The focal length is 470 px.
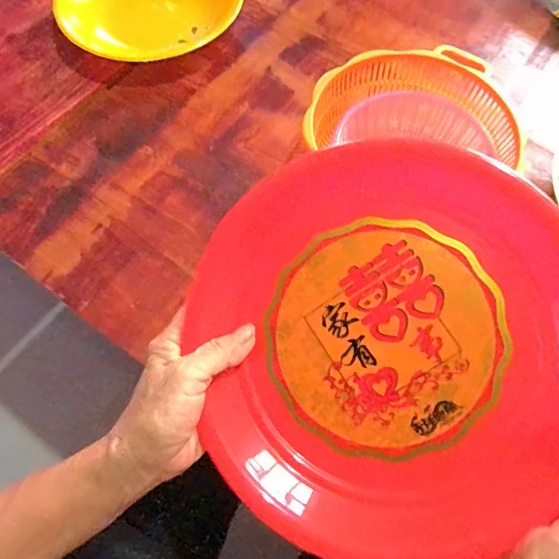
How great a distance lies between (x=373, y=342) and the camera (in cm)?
31.9

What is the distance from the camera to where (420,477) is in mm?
309

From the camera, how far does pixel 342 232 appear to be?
1.088 ft

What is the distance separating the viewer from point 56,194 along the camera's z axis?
1.739ft

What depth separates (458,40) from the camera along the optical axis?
0.635 m

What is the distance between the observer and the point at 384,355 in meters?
0.318

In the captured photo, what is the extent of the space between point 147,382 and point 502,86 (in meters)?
0.584

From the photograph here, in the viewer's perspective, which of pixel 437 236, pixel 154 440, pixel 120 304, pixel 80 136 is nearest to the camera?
pixel 154 440

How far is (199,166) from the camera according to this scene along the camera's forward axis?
0.549 metres

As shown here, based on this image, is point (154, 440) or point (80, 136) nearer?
point (154, 440)

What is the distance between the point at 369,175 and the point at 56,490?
0.909ft

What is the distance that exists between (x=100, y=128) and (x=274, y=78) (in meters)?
0.227

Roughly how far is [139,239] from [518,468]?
39.7 centimetres

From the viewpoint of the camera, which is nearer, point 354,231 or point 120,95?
point 354,231

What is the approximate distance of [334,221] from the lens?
331mm

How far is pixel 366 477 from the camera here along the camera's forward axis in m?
0.316

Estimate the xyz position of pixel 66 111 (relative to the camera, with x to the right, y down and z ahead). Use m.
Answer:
(-0.270, -0.213, 0.589)

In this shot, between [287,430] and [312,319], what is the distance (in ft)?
0.252

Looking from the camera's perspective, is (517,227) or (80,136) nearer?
(517,227)

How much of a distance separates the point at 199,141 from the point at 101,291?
0.212m

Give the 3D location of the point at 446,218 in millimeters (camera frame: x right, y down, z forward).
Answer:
(112, -41, 316)

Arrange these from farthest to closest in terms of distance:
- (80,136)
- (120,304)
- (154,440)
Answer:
(80,136) → (120,304) → (154,440)

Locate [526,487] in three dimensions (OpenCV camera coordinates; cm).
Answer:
(14.3, 11.9, 28.3)
